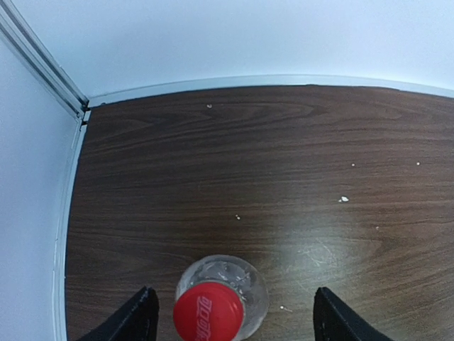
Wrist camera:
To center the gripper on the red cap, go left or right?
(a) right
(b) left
(b)
